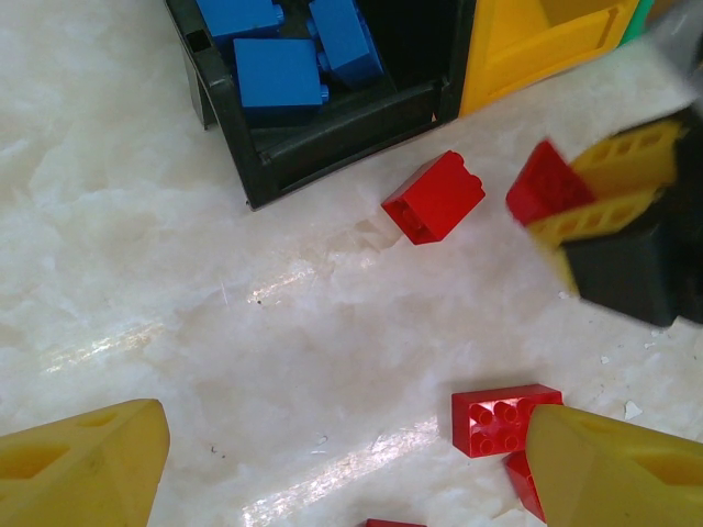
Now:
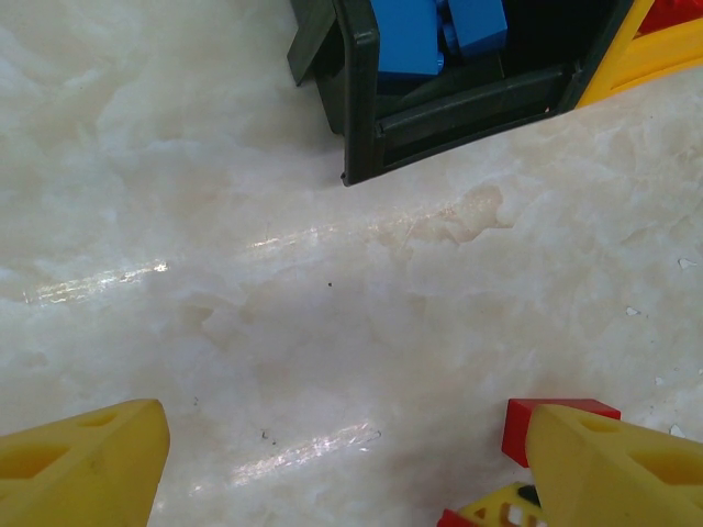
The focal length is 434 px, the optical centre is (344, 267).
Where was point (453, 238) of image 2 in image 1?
[372, 247]
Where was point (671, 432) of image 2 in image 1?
[626, 408]
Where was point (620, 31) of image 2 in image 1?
[472, 46]
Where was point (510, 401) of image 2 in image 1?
[453, 396]
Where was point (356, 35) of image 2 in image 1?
[211, 84]
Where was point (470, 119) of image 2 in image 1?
[356, 138]
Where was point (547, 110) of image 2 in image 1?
[433, 120]
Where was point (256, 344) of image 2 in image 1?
[195, 364]
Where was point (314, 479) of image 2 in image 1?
[267, 487]
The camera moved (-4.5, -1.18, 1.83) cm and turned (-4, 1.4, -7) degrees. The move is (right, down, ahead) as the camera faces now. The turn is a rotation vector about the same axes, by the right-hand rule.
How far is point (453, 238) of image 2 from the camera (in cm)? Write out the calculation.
In image 1: (372, 247)
Lens distortion: small
With the camera's turn undone = (372, 247) rotated by (4, -1.4, 7) degrees = (366, 220)
Parallax in x = 366 - 453 = -87 px
Pixels from centre = 366 - 344 = 22 px
Depth = (focal length · move right - pixels from centre · move ahead) / parallax = (434 · (-4.5) - 22 · 1.83) / (-87) = (-1953 - 40.26) / (-87) = -1993.26 / (-87) = 22.9 cm
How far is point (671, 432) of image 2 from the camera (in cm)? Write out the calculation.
In image 1: (626, 408)
Lens distortion: small
With the camera's turn undone = (626, 408) rotated by (4, -1.4, 7) degrees = (589, 405)
Parallax in x = 589 - 671 = -82 px
Pixels from centre = 589 - 344 = 245 px
Depth = (focal length · move right - pixels from centre · move ahead) / parallax = (434 · (-4.5) - 245 · 1.83) / (-82) = (-1953 - 448.35) / (-82) = -2401.35 / (-82) = 29.3 cm
